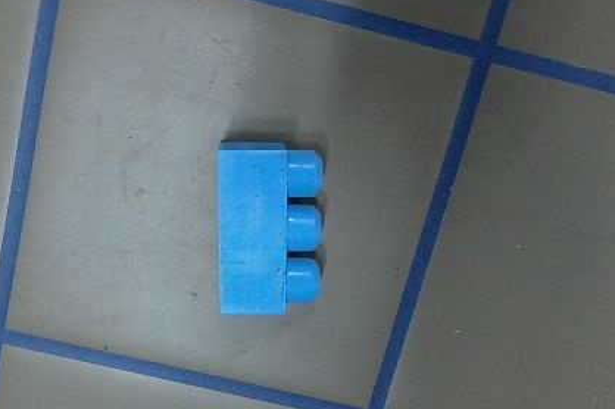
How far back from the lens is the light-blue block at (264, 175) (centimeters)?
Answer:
36.5 cm
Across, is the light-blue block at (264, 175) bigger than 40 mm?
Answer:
Yes
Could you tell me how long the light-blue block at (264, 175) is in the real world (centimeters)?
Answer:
9.6 cm
